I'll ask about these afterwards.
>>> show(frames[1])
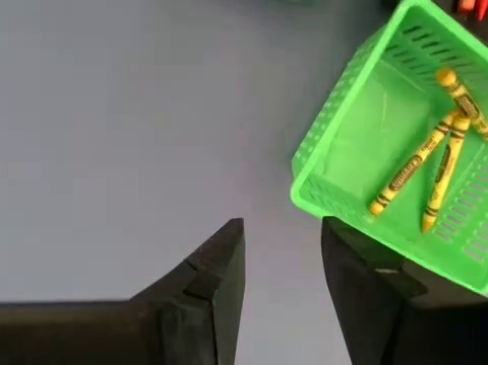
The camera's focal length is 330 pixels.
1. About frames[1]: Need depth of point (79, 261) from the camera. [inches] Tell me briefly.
In camera coordinates, point (79, 261) has a depth of 8.5 inches.
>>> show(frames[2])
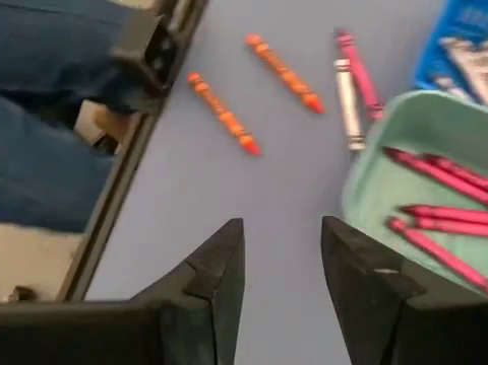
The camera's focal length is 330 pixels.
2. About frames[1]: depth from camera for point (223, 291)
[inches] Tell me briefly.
Looking through the camera, point (223, 291) is about 2.7 inches away.
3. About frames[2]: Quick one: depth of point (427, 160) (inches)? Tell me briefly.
From the lens, point (427, 160) is about 9.3 inches away.
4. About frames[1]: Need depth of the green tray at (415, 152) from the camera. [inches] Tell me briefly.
Along the camera's viewing axis, the green tray at (415, 152) is 8.5 inches out.
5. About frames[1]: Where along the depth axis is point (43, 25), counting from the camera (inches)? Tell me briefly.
The distance between the lens and point (43, 25) is 7.0 inches.
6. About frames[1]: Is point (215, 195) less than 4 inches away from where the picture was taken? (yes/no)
No
